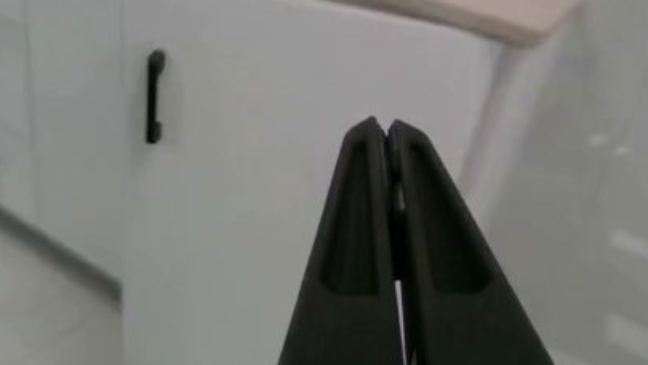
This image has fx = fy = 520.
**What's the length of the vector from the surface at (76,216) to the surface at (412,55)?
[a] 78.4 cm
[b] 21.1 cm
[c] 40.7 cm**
a

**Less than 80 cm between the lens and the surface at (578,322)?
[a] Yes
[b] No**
b

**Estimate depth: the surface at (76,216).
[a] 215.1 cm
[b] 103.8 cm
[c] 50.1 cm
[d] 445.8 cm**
b

